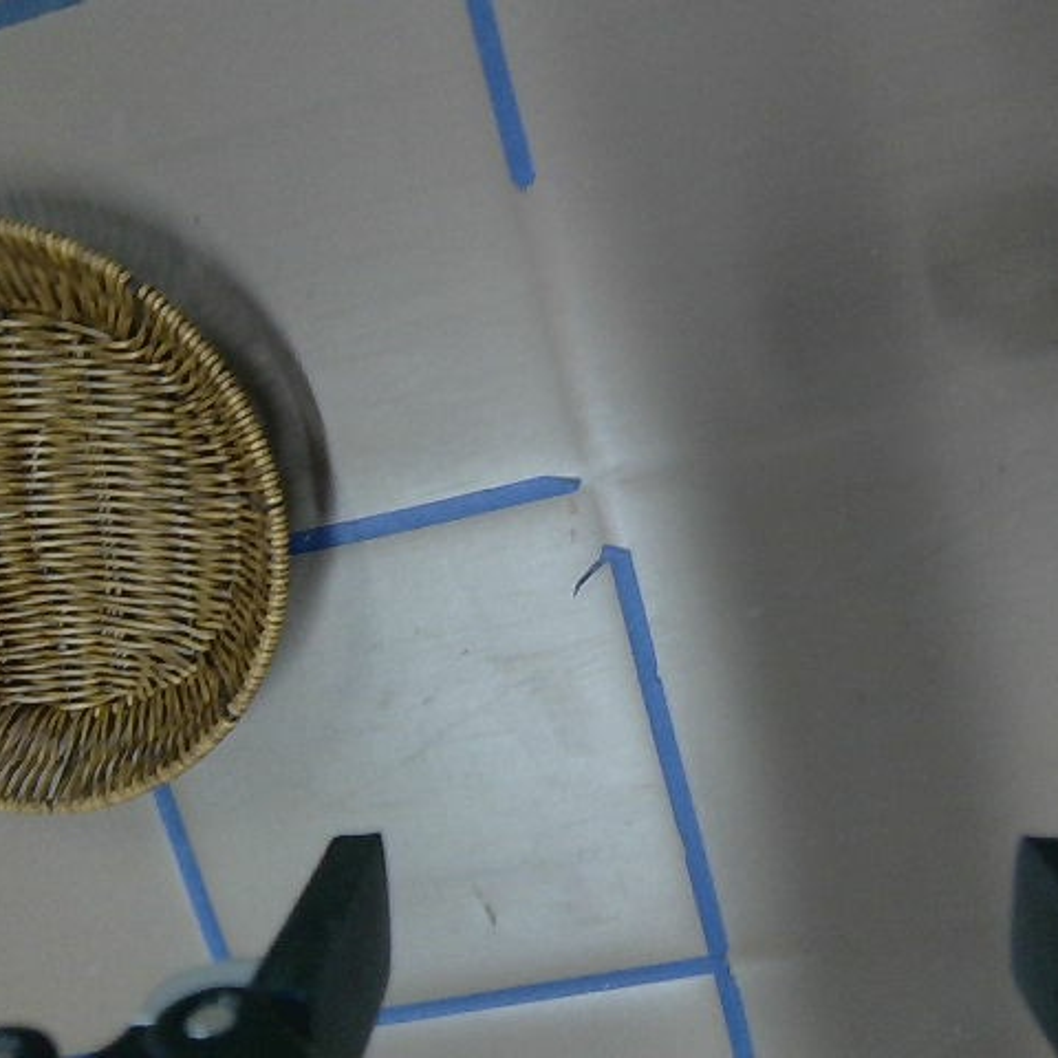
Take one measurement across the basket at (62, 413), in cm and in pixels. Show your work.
True span ≈ 22.9 cm
Edges: (85, 250), (85, 807)
Span in pixels = 807 - 250 = 557 px
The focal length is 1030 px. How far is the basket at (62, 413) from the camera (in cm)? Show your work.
Depth = focal length · true span / span in pixels = 1030 · 22.9 / 557 = 42.3 cm
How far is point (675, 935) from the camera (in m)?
0.474
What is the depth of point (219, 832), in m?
0.481
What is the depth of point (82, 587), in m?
0.450
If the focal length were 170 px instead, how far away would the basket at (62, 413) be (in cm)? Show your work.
Depth = focal length · true span / span in pixels = 170 · 22.9 / 557 = 7.0 cm
